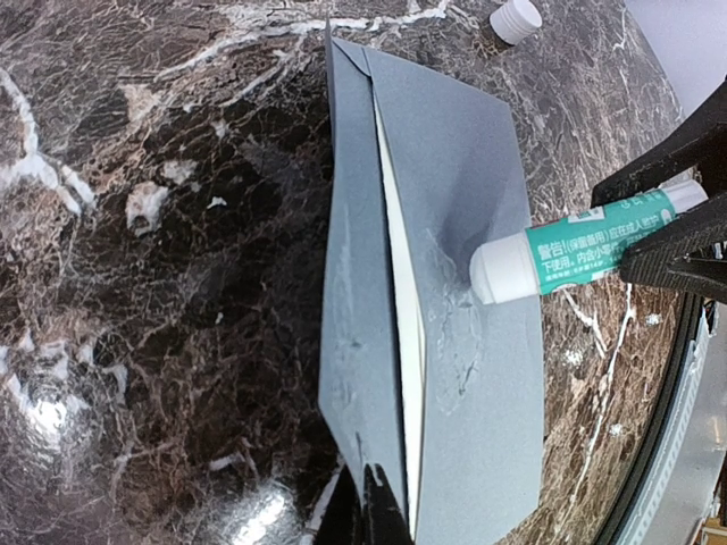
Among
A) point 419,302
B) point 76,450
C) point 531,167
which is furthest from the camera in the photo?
point 531,167

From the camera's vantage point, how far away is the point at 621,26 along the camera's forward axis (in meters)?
0.319

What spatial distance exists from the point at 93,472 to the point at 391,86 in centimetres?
16.9

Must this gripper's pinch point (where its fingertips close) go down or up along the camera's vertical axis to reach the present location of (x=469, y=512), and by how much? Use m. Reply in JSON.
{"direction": "down", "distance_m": 0.048}

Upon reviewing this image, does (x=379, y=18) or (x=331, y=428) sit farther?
(x=379, y=18)

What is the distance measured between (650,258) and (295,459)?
0.418 feet

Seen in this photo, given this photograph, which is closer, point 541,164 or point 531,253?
point 531,253

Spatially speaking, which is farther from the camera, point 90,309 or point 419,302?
point 419,302

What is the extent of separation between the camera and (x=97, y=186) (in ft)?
0.321

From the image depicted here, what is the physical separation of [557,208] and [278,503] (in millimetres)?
194

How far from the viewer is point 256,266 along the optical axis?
4.67 inches

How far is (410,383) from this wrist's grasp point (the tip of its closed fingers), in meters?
0.044

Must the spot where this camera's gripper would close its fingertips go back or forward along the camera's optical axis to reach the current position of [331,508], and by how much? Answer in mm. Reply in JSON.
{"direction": "back", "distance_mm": 22}

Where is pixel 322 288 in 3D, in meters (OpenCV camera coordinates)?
(-0.010, 0.005, 0.128)

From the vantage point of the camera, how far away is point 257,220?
0.120 m

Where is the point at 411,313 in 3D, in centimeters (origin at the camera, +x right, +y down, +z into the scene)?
(2.0, 1.4, 13.2)

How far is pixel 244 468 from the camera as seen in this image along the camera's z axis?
0.362ft

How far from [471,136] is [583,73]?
6.81 inches

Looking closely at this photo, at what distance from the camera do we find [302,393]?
0.121 m

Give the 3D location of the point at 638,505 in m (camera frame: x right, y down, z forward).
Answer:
(0.250, 0.203, 0.235)

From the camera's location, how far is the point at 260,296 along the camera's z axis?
0.388 feet

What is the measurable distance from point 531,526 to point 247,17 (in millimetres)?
277

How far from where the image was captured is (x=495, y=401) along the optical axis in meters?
0.151

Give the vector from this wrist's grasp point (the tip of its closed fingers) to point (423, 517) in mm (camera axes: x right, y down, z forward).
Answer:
(24, 40, 37)

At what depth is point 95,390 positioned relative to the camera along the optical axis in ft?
0.305

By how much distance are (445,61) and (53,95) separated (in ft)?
0.544

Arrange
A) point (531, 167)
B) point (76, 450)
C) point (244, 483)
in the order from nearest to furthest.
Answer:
point (76, 450) → point (244, 483) → point (531, 167)
